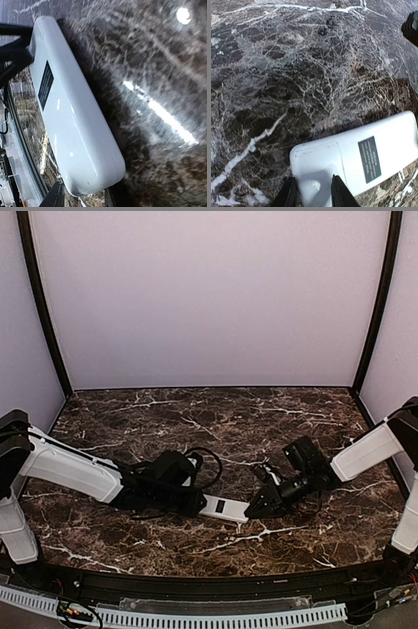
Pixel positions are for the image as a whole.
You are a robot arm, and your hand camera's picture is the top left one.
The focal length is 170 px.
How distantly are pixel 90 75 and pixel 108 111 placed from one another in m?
0.024

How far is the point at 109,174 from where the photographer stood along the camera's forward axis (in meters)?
0.069

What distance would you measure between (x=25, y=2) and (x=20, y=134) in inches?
9.88

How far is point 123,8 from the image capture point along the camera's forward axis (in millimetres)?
72

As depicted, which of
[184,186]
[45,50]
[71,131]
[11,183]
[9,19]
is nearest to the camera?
[184,186]

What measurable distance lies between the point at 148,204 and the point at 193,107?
5.3cm

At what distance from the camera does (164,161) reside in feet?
0.216

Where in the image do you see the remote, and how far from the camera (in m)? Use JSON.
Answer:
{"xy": [70, 111], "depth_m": 0.083}

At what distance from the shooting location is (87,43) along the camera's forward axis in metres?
0.098

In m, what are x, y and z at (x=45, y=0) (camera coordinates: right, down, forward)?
(-0.056, -0.104, 0.143)

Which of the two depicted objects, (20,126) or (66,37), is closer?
(66,37)

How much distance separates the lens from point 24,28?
0.434 feet

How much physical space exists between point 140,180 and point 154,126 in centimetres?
3.0

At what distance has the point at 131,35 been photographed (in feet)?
0.235

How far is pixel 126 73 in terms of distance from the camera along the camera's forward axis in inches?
3.05

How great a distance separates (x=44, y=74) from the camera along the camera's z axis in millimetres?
110

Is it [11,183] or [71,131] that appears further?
[11,183]

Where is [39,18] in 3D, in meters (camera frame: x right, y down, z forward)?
(-0.049, -0.067, 0.116)
